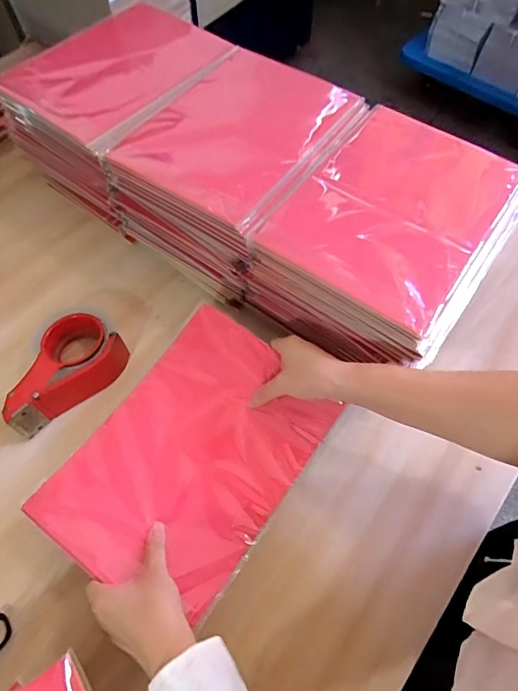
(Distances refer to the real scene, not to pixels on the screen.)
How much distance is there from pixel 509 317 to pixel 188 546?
53.4cm

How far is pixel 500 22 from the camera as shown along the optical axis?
1916mm

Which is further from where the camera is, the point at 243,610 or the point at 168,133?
the point at 168,133

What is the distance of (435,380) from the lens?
0.412 meters

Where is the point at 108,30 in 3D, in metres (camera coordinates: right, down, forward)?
(-0.253, -0.528, 0.736)

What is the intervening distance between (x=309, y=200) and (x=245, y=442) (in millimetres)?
289

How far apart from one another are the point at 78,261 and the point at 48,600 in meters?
0.462

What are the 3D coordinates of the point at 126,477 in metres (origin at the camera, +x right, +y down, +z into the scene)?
(-0.142, 0.140, 0.469)

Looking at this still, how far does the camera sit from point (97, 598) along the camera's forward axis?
39.5cm

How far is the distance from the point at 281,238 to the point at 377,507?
1.090 ft

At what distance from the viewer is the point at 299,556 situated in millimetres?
497

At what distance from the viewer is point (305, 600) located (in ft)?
1.563

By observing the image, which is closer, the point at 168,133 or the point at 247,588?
the point at 247,588

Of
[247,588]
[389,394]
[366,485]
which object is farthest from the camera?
[366,485]

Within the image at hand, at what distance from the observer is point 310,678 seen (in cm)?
44.1

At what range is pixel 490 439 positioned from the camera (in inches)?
15.34

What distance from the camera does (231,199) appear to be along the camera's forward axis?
521 mm

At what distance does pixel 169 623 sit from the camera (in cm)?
36.6

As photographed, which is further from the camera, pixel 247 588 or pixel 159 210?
pixel 159 210

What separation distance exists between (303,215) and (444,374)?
0.777ft

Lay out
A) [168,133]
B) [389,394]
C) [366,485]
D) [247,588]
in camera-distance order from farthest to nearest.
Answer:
[168,133]
[366,485]
[247,588]
[389,394]

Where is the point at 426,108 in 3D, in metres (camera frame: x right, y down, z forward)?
(0.796, -1.126, 2.085)

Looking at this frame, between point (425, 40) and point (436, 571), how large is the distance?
262.9cm
